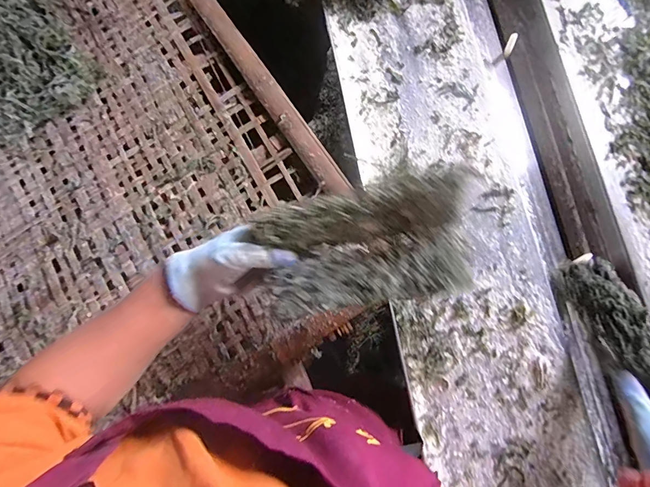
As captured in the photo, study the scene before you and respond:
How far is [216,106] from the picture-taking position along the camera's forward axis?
584 mm

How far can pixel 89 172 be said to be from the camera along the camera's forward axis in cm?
59.9

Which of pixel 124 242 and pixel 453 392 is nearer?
pixel 453 392

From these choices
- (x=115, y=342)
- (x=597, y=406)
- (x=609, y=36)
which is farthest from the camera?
(x=609, y=36)

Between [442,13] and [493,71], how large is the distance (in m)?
0.121

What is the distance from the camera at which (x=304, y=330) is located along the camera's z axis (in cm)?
48.8

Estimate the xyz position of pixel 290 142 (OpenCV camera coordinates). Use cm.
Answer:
(-4.6, -14.0, 54.4)

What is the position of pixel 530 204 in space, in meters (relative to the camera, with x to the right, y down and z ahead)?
(0.307, -0.059, 0.542)

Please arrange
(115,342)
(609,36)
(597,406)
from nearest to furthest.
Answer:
(115,342)
(597,406)
(609,36)

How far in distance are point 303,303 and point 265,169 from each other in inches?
9.22

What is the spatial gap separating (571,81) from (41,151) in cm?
79.9

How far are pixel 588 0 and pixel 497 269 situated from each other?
0.450 m

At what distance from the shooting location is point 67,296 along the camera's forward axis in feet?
1.825

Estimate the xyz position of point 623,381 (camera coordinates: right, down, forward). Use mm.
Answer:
(309, 143, 367)

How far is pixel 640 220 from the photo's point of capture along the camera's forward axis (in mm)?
483

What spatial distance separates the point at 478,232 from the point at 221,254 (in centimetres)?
34.1

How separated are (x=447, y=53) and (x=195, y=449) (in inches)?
23.48

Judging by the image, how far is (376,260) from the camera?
394 mm

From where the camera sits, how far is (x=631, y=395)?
0.351 metres

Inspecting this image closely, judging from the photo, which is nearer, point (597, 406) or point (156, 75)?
point (597, 406)

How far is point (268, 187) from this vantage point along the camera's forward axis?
0.543 m

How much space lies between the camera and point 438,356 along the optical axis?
498 mm

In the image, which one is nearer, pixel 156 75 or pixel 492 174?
pixel 492 174
